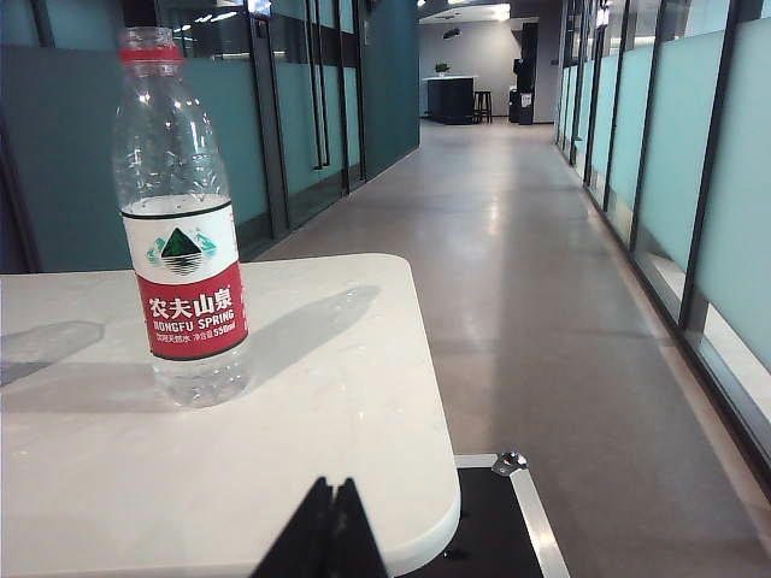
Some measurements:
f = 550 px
- Looking at this photo, what's the depth of the bottle? Answer in centimetres. Return JSON.
- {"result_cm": 30.9}
- Compute the real length of the bottle. Answer in centimetres. Return JSON.
- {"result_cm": 22.5}
